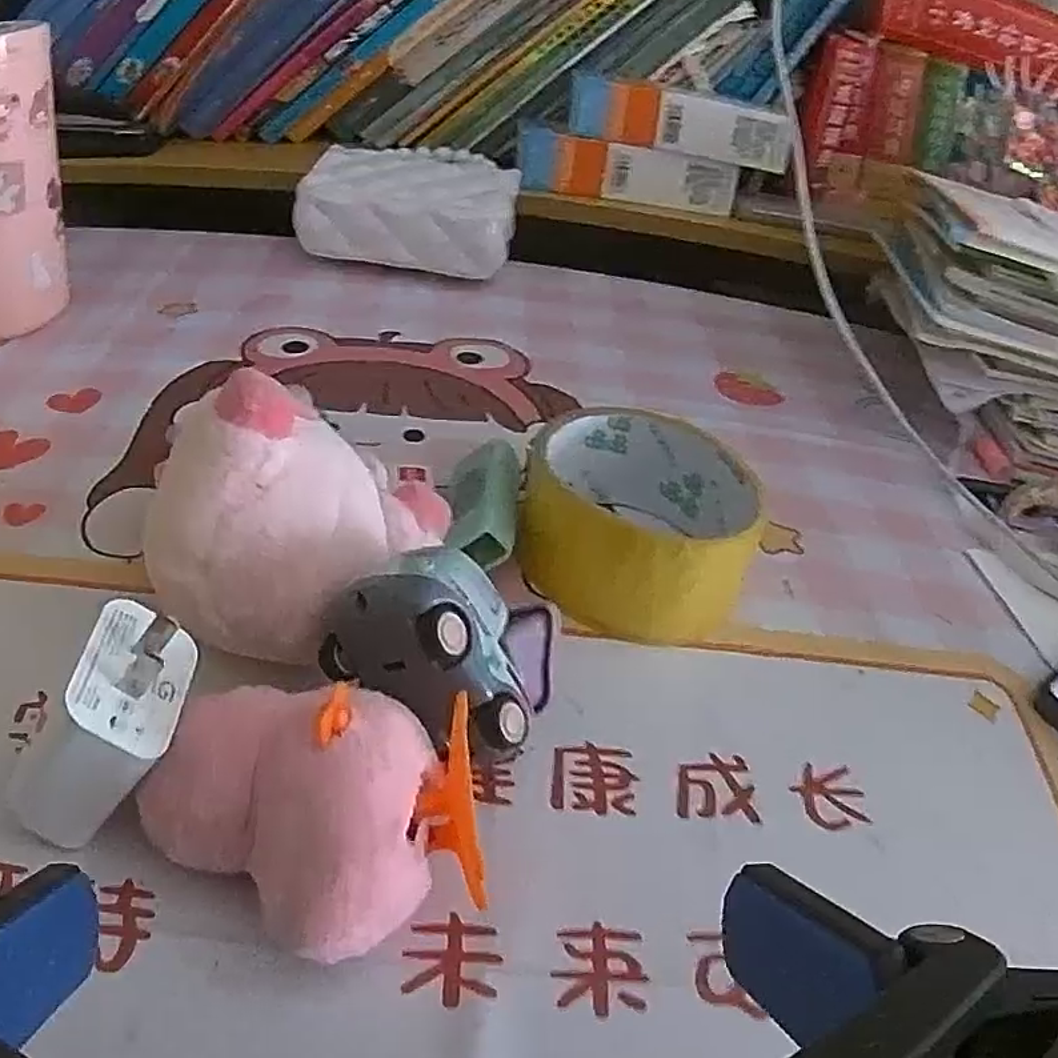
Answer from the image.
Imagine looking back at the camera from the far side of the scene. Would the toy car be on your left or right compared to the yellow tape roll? Right
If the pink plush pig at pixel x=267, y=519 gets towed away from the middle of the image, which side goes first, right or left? Left
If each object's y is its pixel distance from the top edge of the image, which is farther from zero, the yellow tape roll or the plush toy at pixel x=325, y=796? The plush toy
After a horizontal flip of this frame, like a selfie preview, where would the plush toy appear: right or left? Right
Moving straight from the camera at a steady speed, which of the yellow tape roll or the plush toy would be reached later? The yellow tape roll
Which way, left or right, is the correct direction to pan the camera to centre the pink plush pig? Left
